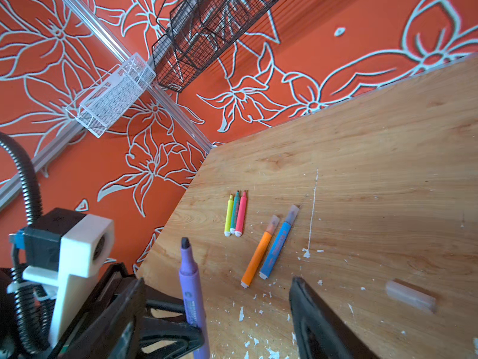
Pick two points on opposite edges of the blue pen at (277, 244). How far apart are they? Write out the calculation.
Physical size ≈ 13.4 cm
Opposite edges: (262, 278), (295, 206)
Size in the image = √((295 − 262)² + (278 − 206)²) = 79 px
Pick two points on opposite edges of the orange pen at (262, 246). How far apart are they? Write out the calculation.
Physical size ≈ 13.4 cm
Opposite edges: (243, 286), (277, 216)
Size in the image = √((277 − 243)² + (286 − 216)²) = 78 px
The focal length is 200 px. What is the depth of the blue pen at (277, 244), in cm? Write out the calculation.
Depth = focal length × physical size / size in the image = 200 × 13.4 / 79 = 33.9 cm
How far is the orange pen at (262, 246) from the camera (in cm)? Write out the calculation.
Depth = focal length × physical size / size in the image = 200 × 13.4 / 78 = 34.4 cm
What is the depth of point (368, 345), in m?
0.211
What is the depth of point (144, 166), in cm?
78.7
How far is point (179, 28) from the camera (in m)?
0.557
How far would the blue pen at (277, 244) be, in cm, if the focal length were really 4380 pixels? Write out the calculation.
Depth = focal length × physical size / size in the image = 4380 × 13.4 / 79 = 742.9 cm
